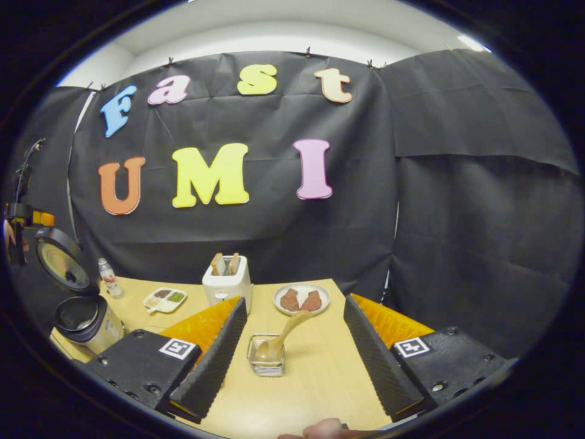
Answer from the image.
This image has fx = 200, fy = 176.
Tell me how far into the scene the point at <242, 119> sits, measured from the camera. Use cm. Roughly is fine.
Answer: 78 centimetres
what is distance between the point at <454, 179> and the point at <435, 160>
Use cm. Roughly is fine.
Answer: 14 centimetres
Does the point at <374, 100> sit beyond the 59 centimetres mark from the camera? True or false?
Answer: true
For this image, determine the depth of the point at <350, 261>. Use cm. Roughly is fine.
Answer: 99 centimetres
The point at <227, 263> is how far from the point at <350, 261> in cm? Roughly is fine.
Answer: 64 centimetres
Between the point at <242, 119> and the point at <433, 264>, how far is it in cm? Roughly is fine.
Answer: 116 centimetres
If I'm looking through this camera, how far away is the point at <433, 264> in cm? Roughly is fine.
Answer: 71 centimetres
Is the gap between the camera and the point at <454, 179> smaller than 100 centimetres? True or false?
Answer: true
